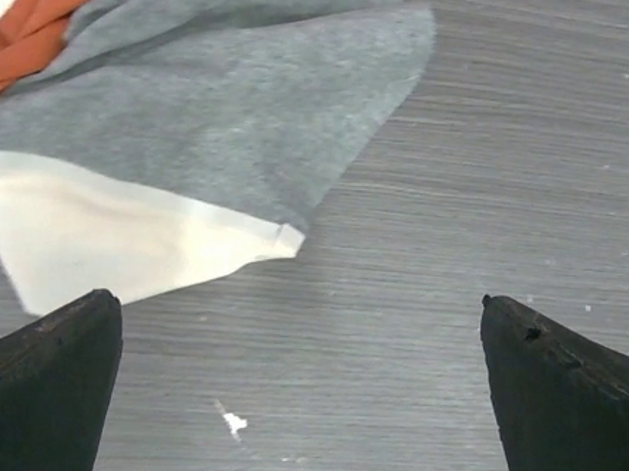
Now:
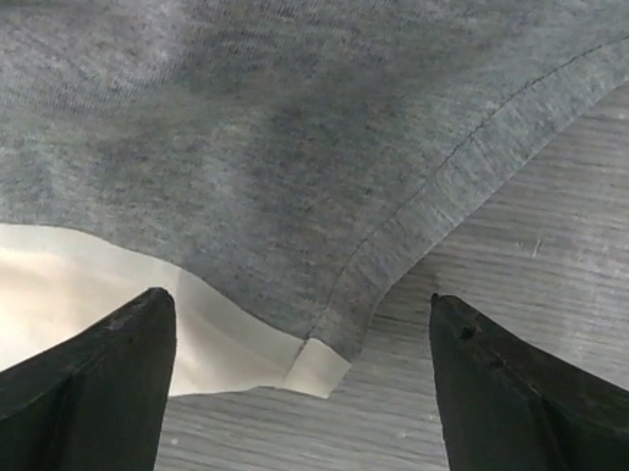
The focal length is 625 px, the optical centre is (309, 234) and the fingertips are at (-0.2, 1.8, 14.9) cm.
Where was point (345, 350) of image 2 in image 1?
[301, 229]
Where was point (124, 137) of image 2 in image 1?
[187, 134]
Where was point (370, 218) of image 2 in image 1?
[303, 171]
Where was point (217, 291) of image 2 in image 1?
[231, 210]
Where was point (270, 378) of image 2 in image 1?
[263, 252]
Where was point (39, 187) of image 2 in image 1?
[141, 162]
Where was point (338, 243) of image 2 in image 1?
[289, 182]
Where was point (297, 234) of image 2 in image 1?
[272, 174]
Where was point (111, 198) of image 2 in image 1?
[177, 165]
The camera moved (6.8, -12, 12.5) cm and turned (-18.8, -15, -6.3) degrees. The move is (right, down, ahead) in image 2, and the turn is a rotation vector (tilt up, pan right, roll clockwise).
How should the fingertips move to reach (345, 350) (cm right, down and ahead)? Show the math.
Match in image 1: (301, 229)
Lens distortion: small
With the camera's turn undone = (301, 229) rotated by (18.8, 15, 6.3) degrees = (487, 20)
Disparity in y = 20 - 350 = -330 px
Pixels from centre = 20 - 234 = -214 px
Depth = (focal length * move down - pixels from centre * move ahead) / disparity = (625 * (-12) - (-214) * 12.5) / (-330) = (-7500 - (-2675)) / (-330) = -4825 / (-330) = 14.6 cm
Right of the camera = (x - centre x) * depth / focal length = (345 - 309) * 14.6 / 625 = 0.8 cm
Down from the camera = (y - centre y) * depth / focal length = (350 - 234) * 14.6 / 625 = 2.7 cm
From the fingertips = (right, down, depth) - fingertips = (0.8, 2.7, 14.6) - (-0.2, 1.8, 14.9) = (1.0, 0.9, -0.3) cm
Between the fingers? yes
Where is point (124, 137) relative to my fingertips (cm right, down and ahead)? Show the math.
Match in image 1: (187, 134)
Lens distortion: small
With the camera's turn undone = (187, 134) rotated by (18.8, 15, 6.3) degrees = (374, -99)
Disparity in x = 374 - 124 = 250 px
Pixels from centre = 374 - 309 = 65 px
Depth = (focal length * move right - pixels from centre * move ahead) / disparity = (625 * 6.8 - 65 * 12.5) / 250 = (4250 - 812.5) / 250 = 3437.5 / 250 = 13.8 cm
Right of the camera = (x - centre x) * depth / focal length = (124 - 309) * 13.8 / 625 = -4.1 cm
Down from the camera = (y - centre y) * depth / focal length = (137 - 234) * 13.8 / 625 = -2.1 cm
From the fingertips = (right, down, depth) - fingertips = (-4.1, -2.1, 13.8) - (-0.2, 1.8, 14.9) = (-3.9, -3.9, -1.1) cm
Between the fingers? no
